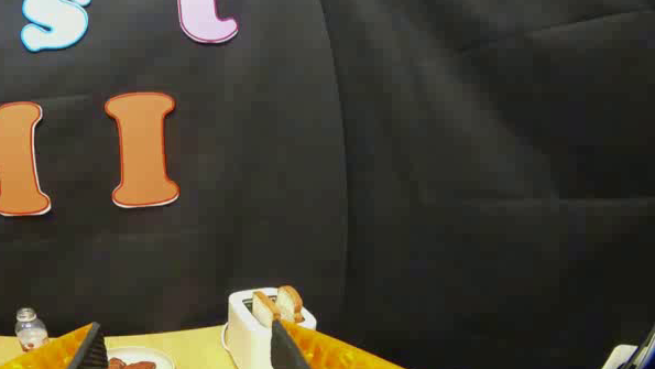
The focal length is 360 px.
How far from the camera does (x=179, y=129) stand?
0.793 m

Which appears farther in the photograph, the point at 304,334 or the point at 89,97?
the point at 89,97

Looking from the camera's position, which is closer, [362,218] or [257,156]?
[257,156]

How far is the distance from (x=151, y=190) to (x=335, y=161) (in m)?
0.526

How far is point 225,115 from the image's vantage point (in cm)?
85.2

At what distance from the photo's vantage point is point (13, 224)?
58.1 cm

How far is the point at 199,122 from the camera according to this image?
32.24 inches

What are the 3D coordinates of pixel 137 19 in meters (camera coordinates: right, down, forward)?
(-0.452, -0.496, 0.710)

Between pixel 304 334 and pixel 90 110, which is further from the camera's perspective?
pixel 90 110

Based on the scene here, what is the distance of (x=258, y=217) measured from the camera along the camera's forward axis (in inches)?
36.08

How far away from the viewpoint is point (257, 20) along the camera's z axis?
88.5cm

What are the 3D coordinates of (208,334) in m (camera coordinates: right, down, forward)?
(-0.268, 0.438, 0.781)

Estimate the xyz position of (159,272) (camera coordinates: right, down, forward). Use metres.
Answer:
(-0.412, 0.264, 0.789)

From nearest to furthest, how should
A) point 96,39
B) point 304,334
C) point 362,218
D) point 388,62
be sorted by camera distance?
point 304,334, point 96,39, point 388,62, point 362,218

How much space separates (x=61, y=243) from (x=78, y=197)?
0.478 ft

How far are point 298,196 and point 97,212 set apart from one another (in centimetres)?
53.8

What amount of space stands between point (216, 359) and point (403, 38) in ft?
3.217

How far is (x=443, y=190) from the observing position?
2.665 feet

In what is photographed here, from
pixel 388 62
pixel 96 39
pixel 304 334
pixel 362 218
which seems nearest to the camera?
pixel 304 334

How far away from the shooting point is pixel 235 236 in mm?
888

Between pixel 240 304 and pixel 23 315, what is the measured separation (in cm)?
43.5

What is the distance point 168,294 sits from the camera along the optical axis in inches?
31.72

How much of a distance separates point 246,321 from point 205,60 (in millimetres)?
715
